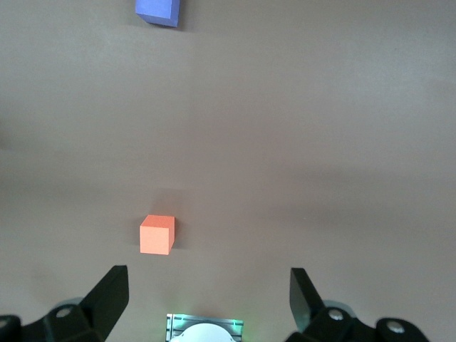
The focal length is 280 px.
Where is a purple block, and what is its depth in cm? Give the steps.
Position in the image: (158, 12)
Edge pixels: (137, 13), (179, 13)
Apparent size = 179 - 137 = 42 px
True size ≈ 7.4 cm
Depth = focal length × true size / apparent size = 280 × 7.4 / 42 = 49.3 cm
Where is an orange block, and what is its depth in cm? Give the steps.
Position in the image: (157, 234)
Edge pixels: (156, 253), (158, 215)
Apparent size = √((158 - 156)² + (253 - 215)²) = 38 px
True size ≈ 8.4 cm
Depth = focal length × true size / apparent size = 280 × 8.4 / 38 = 61.9 cm
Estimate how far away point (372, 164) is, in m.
0.59
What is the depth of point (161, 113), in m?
0.56
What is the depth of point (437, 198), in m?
0.61
